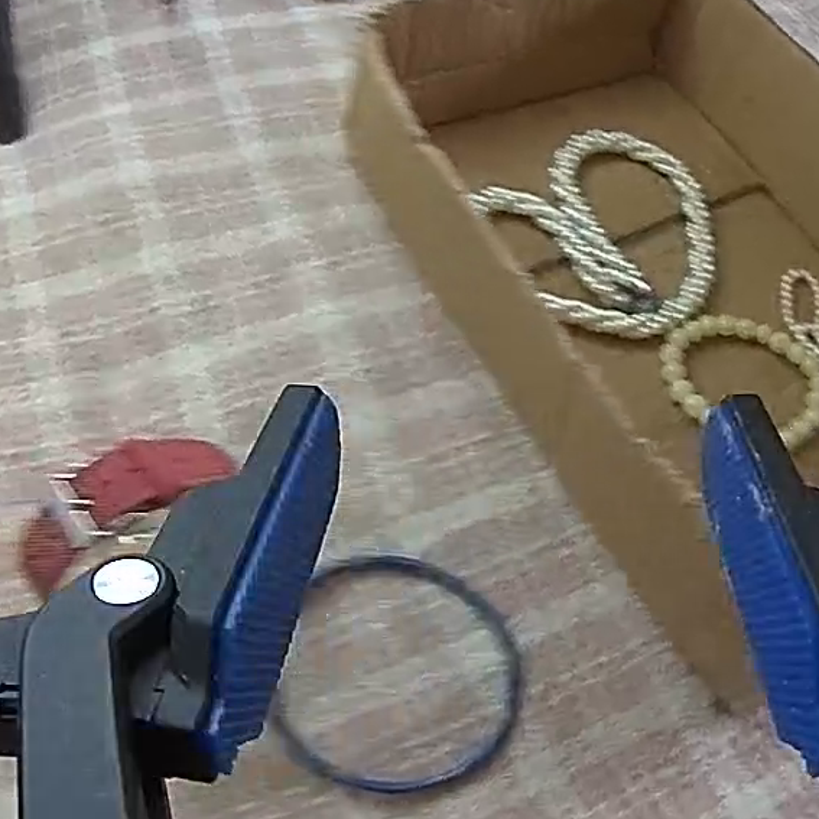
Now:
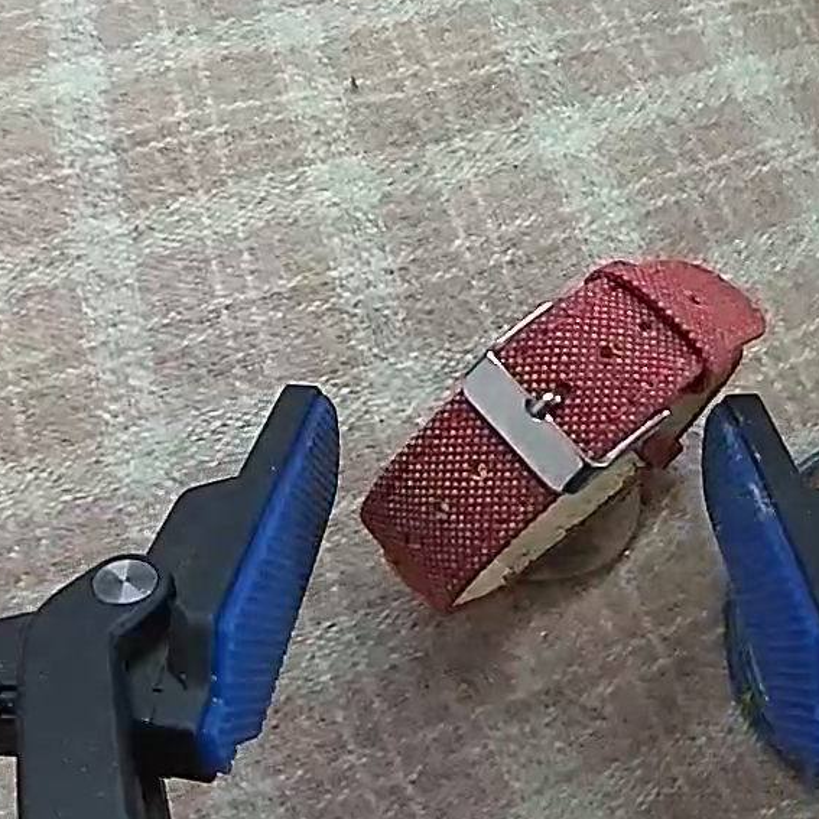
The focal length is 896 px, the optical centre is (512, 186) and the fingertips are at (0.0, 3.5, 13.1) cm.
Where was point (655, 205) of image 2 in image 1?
[236, 406]
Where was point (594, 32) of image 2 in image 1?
[219, 291]
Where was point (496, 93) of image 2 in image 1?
[149, 335]
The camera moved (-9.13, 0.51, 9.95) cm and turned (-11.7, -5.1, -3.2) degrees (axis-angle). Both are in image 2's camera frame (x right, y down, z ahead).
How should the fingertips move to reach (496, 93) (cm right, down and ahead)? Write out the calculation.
Match in image 1: (149, 335)
Lens distortion: too large to triangulate
Estimated depth ~ 18.5 cm
Right of the camera = (x - centre x) * depth / focal length = (496 - 512) * 18.5 / 896 = -0.3 cm
Down from the camera = (y - centre y) * depth / focal length = (93 - 186) * 18.5 / 896 = -1.9 cm
From the fingertips = (right, down, depth) - fingertips = (-0.3, -1.9, 18.5) - (0.0, 3.5, 13.1) = (-0.3, -5.4, 5.4) cm
If I closed now, would that point be between the fingertips? no
